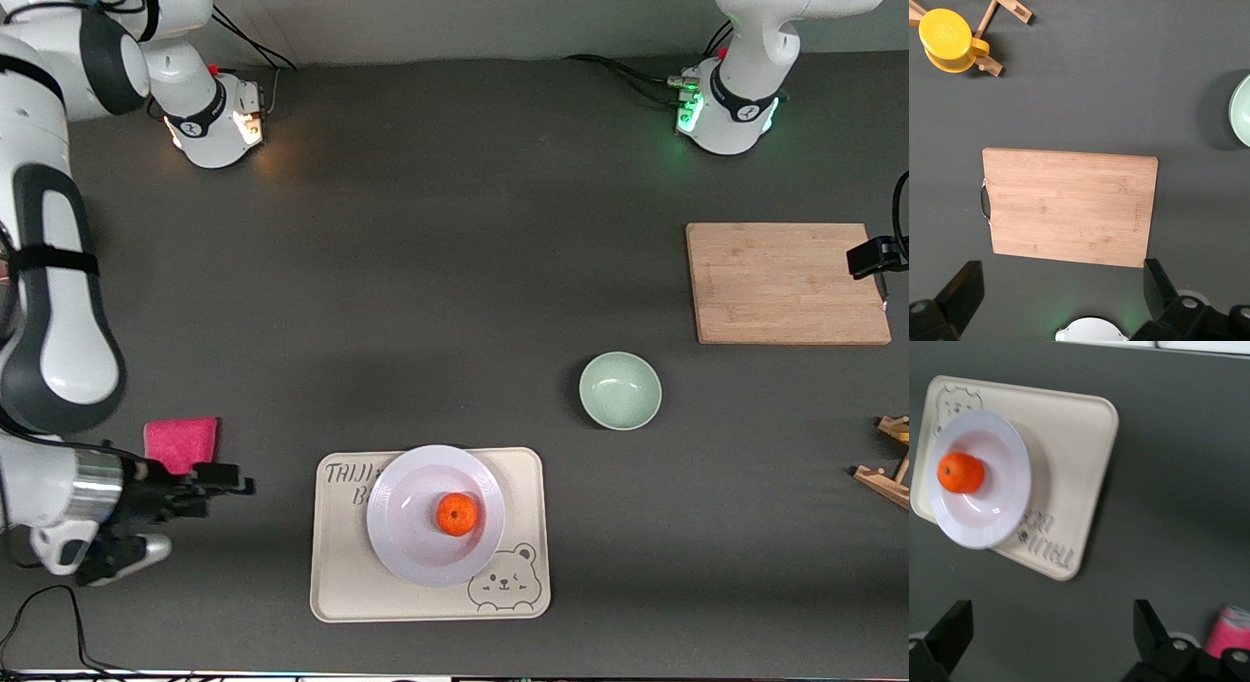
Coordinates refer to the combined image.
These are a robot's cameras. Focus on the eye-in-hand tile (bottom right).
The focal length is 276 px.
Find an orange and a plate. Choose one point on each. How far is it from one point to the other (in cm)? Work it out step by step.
Orange: at (961, 473), depth ~ 43.1 cm
Plate: at (1000, 504), depth ~ 46.7 cm
Offset in the image plane ~ 7.3 cm
Depth offset = 46.7 - 43.1 = 3.6 cm
Distance = sqrt(offset in the image plane**2 + depth offset**2) = sqrt(7.3**2 + 3.6**2) = 8.1 cm
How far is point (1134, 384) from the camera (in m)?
0.37
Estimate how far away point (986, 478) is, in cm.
47.8
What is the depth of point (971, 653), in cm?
50.9
